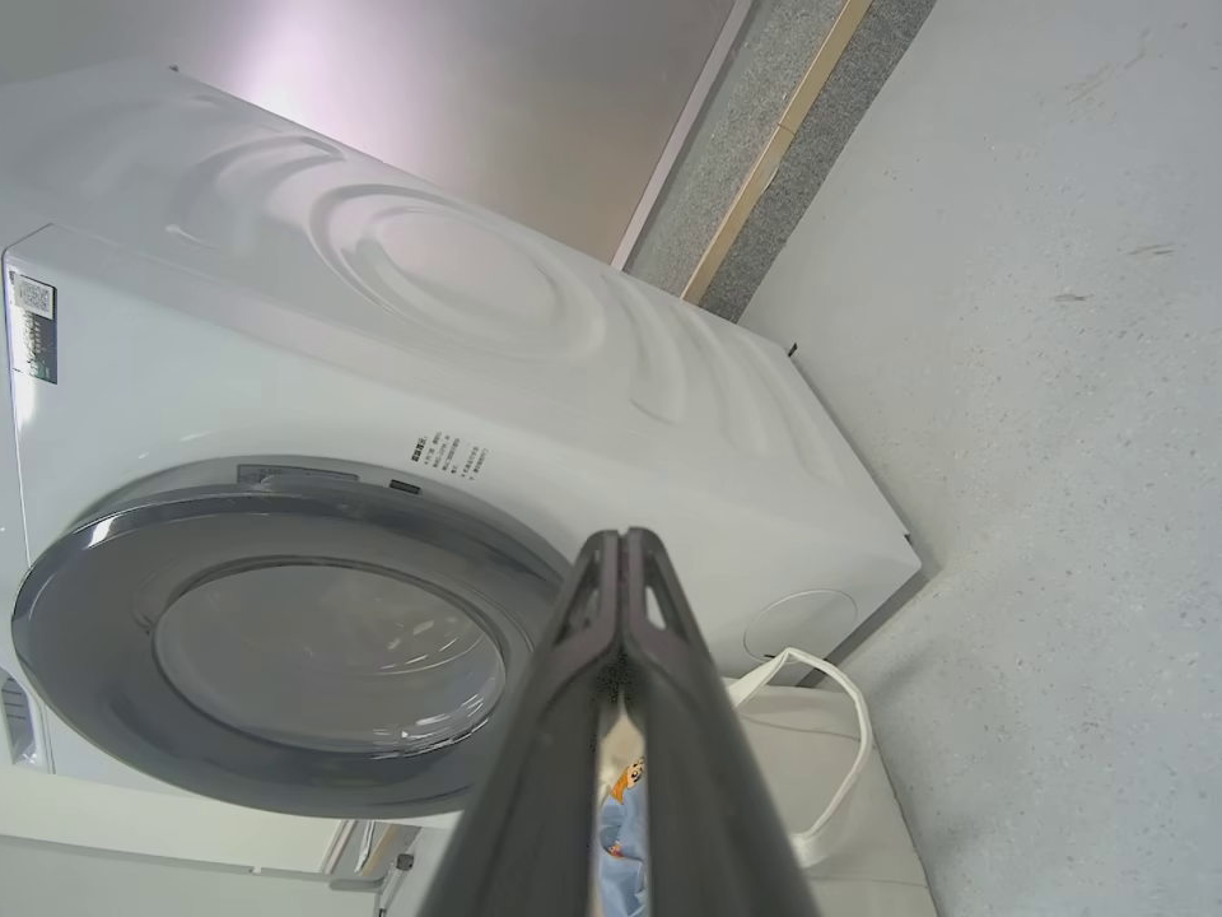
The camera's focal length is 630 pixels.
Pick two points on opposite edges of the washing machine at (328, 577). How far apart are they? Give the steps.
Actual size ≈ 68.8 cm
Edges: (290, 811), (395, 169)
Apparent size = sqrt((395 - 290)^2 + (811 - 169)^2) = 651 px
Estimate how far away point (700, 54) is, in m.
1.202
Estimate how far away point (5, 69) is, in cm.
101.3
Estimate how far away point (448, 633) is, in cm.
60.3
